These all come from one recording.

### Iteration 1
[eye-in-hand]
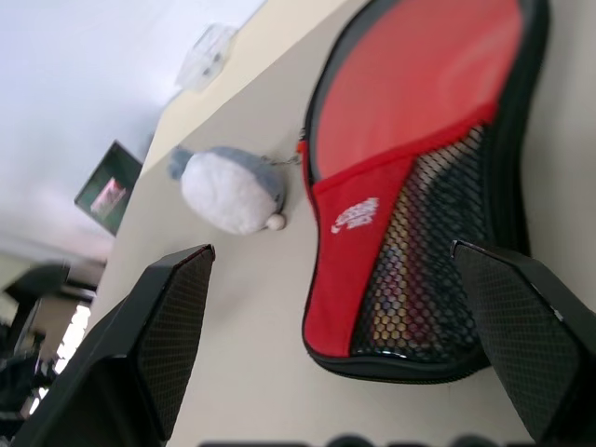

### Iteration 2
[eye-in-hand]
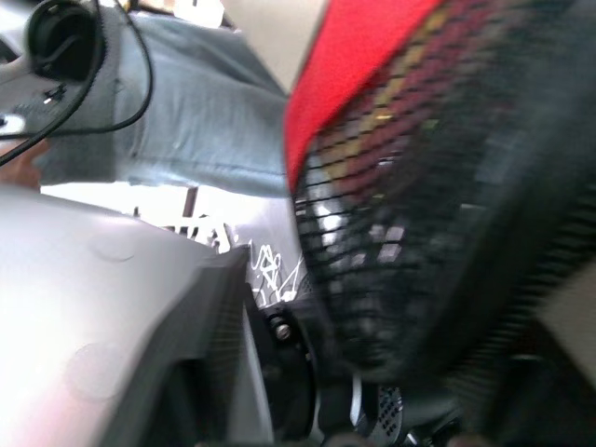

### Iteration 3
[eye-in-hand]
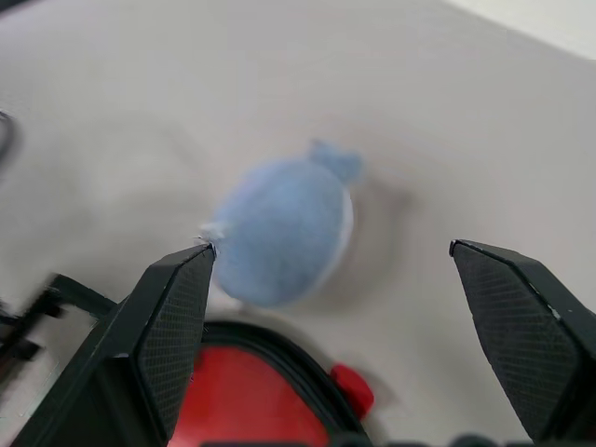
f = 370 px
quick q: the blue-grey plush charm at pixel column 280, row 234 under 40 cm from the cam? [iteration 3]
Yes.

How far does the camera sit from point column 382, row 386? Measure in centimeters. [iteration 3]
18.4


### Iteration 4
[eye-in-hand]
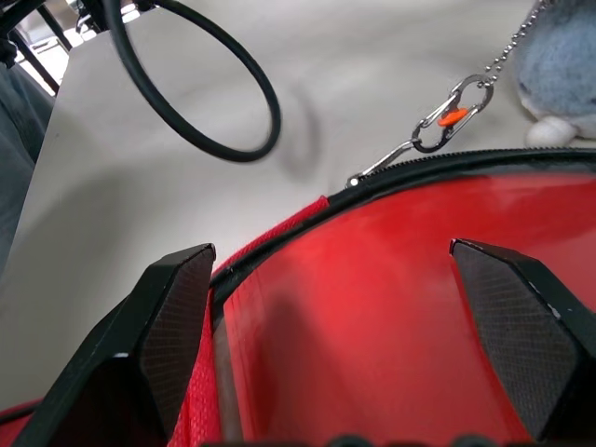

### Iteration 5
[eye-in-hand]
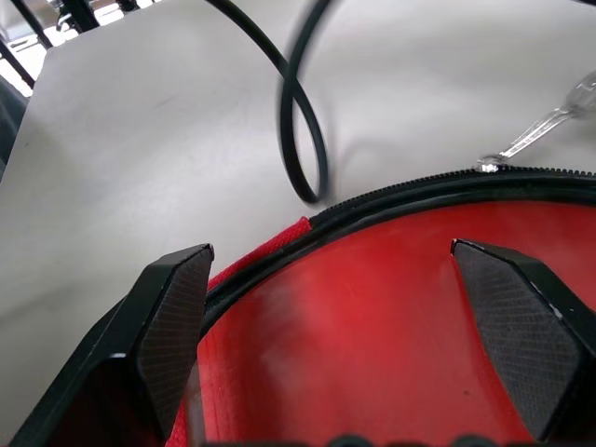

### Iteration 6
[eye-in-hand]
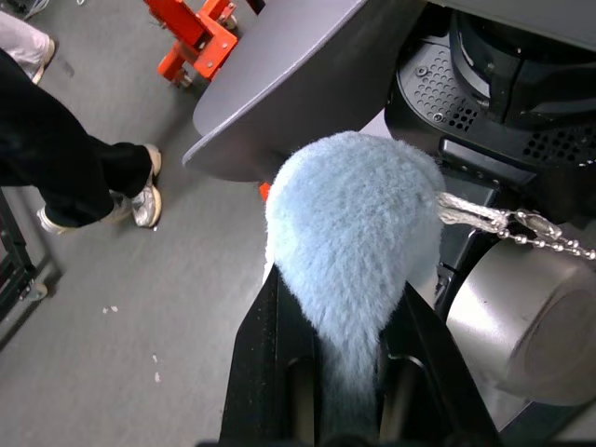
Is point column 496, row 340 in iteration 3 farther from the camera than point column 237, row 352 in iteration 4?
No.

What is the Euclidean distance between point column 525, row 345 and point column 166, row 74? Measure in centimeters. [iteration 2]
60.0

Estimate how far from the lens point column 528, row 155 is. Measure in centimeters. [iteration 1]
16.8

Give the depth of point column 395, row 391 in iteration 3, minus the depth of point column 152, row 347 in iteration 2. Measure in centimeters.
11.6

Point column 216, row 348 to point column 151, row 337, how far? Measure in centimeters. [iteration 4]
5.8

